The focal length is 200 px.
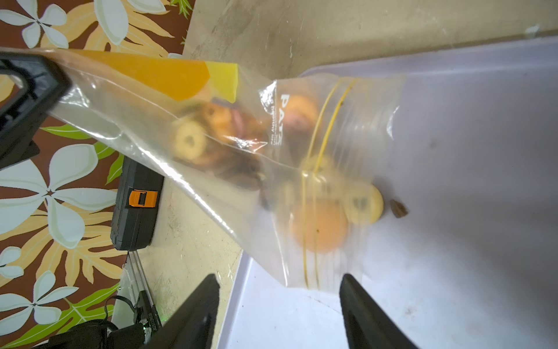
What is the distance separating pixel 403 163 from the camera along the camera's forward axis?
140 mm

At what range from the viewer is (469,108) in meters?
0.120

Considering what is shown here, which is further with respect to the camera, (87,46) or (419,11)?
(87,46)

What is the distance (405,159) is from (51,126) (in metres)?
0.687

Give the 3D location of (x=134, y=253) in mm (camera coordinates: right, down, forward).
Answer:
(-417, 215, 570)

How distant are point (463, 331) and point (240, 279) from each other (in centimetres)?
19.9

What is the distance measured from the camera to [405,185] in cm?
13.8

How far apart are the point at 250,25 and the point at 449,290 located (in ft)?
1.232

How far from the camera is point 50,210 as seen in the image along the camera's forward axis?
0.476 meters

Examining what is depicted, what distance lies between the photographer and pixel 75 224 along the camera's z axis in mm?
513

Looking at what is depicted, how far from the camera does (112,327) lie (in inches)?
15.50

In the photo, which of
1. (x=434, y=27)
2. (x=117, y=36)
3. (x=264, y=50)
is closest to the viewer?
(x=434, y=27)

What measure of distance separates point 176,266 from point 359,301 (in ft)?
1.291

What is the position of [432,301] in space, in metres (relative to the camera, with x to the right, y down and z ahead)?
(0.095, 0.073, 0.120)

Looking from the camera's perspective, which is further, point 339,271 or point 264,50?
point 264,50

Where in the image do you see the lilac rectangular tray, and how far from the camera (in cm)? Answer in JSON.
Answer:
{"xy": [453, 120], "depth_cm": 12.5}

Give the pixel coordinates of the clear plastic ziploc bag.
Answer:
(271, 151)

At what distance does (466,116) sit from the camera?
0.397 ft

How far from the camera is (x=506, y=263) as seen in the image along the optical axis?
0.103 meters
